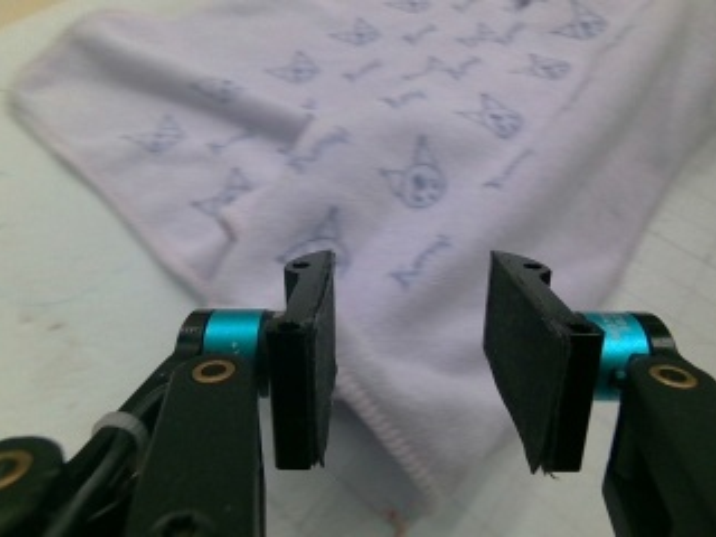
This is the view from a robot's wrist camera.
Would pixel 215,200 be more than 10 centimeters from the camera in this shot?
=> yep
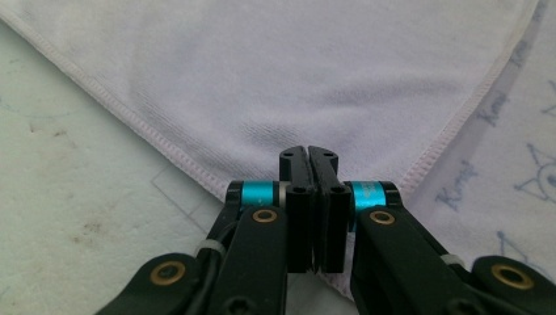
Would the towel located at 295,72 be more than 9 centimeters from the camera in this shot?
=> yep
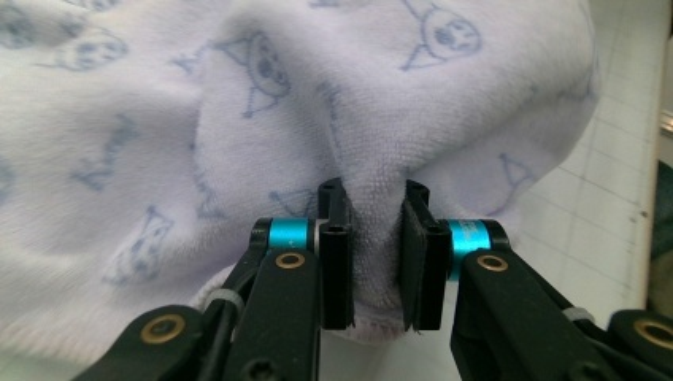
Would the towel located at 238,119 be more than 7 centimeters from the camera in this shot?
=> yep
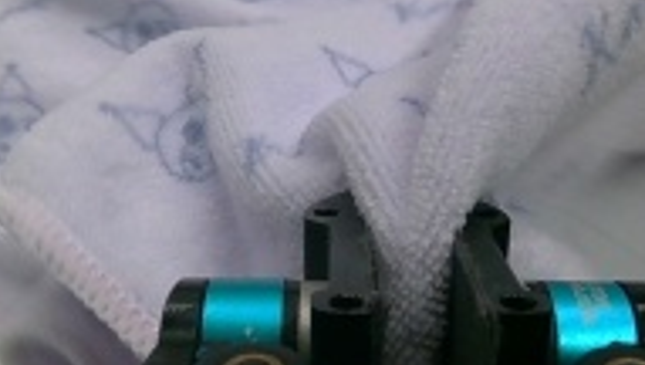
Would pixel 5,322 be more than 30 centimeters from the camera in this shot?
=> nope
